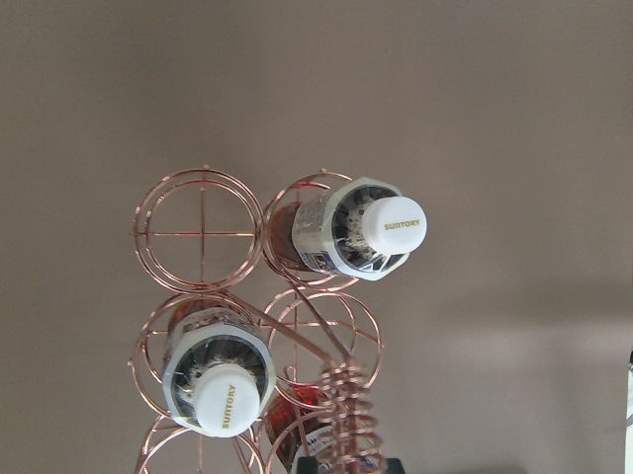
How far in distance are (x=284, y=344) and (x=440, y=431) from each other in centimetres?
22.2

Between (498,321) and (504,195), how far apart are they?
0.15 meters

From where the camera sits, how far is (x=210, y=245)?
0.50 metres

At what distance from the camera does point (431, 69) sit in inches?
20.58

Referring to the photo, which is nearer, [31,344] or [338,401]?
[338,401]

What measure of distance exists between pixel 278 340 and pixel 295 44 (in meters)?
0.33

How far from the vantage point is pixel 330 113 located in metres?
0.51

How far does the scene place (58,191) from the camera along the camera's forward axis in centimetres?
46.9

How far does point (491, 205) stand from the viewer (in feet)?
1.79

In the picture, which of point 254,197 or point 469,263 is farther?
point 469,263

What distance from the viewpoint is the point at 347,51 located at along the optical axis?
0.51 metres

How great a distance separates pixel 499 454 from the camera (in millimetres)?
573

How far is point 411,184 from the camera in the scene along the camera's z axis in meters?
0.53

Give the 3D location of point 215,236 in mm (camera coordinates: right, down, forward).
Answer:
(-110, -3, 498)

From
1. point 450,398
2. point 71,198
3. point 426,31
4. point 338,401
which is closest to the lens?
point 338,401

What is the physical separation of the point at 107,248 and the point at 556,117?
0.54 m

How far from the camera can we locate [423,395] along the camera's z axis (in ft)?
1.81

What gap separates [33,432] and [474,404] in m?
0.50

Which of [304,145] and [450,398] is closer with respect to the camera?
[304,145]

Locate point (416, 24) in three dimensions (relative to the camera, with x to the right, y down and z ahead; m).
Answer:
(0.112, -0.242, 0.516)

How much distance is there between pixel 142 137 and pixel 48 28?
0.14 meters

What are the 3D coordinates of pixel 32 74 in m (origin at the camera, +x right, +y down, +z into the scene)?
(-0.284, -0.165, 0.456)

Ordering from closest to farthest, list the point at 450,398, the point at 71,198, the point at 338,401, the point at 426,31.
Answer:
the point at 338,401 → the point at 71,198 → the point at 426,31 → the point at 450,398
